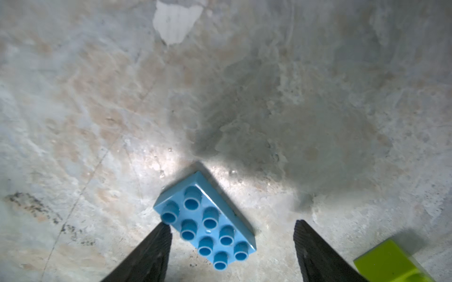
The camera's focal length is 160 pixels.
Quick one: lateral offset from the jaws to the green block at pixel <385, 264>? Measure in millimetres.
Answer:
105 millimetres right
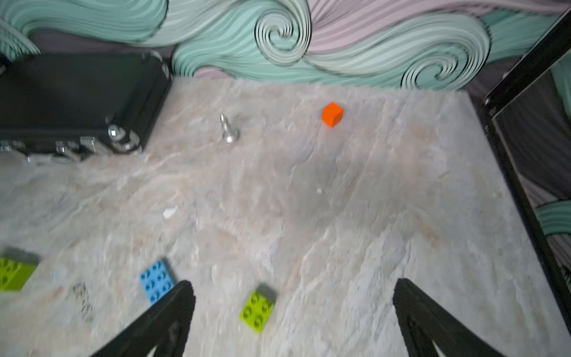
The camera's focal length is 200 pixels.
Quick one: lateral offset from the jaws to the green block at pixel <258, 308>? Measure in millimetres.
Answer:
42 millimetres left
